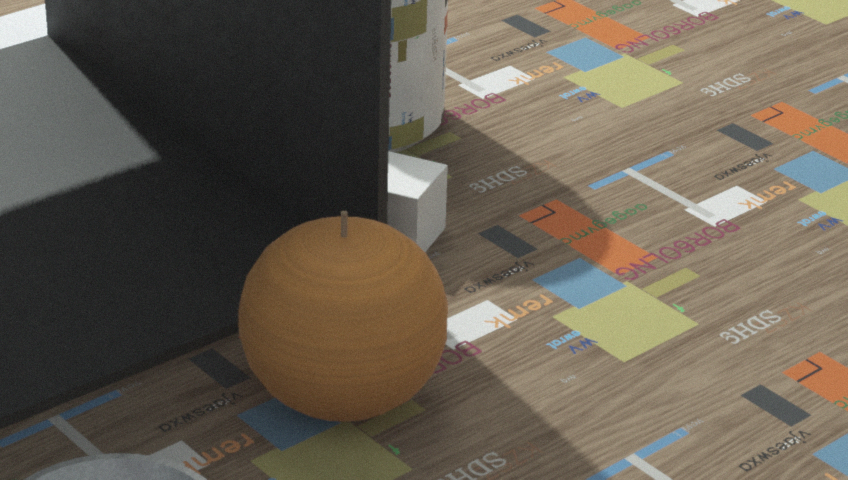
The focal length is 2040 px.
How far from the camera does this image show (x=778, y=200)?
0.941 metres

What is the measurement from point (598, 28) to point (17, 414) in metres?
0.438

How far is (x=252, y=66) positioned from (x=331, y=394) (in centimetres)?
20.4

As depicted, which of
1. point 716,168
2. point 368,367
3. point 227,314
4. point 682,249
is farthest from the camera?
point 716,168

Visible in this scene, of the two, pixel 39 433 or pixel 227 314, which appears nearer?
pixel 39 433

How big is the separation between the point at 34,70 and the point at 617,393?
37.4 cm

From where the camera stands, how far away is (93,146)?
956 mm

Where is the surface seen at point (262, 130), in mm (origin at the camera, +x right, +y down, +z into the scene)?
(-72, -49, 912)

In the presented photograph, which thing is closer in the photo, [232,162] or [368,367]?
[368,367]

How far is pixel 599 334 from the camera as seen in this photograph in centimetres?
84.3

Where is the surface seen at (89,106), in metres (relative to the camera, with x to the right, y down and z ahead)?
(-0.162, -0.065, 0.990)

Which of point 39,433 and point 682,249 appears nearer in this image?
point 39,433

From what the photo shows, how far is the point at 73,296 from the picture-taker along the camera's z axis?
2.779 ft

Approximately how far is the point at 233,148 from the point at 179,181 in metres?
0.030

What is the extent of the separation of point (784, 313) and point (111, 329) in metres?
0.281

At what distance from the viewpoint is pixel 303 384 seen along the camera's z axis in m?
0.753

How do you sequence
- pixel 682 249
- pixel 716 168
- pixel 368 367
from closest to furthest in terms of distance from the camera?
pixel 368 367 → pixel 682 249 → pixel 716 168

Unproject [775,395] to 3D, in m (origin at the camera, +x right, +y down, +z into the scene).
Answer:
(0.140, 0.062, 0.810)

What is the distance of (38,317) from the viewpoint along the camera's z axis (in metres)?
0.833

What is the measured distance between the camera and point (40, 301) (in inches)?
33.19

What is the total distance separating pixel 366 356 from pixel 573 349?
0.120 m

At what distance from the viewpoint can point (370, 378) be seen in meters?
0.750

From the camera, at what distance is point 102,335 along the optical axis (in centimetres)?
82.3
